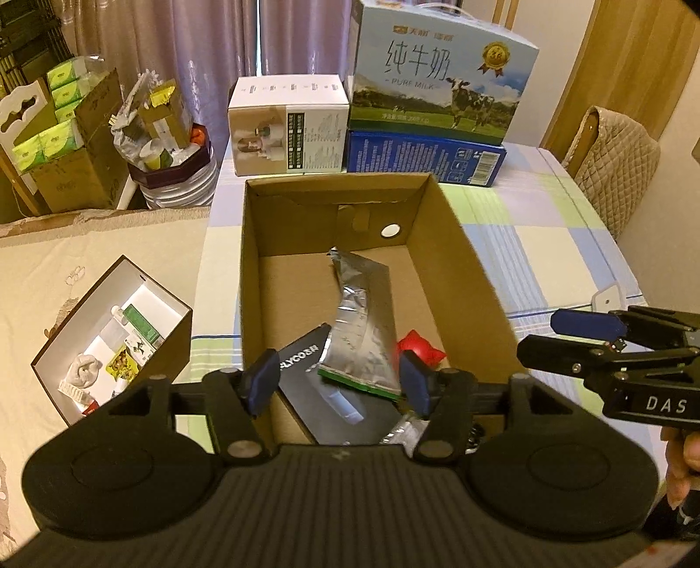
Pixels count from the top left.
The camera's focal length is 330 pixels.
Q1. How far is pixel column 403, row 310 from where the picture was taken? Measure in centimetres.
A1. ~39.4 centimetres

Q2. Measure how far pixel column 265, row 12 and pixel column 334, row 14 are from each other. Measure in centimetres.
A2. ~29.1 centimetres

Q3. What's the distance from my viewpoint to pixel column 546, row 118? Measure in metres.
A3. ~0.659 metres

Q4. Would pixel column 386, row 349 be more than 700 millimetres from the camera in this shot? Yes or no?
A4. no

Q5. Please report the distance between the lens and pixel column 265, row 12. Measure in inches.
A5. ~38.3 inches

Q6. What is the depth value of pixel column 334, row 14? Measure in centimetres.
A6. ~104.9 centimetres

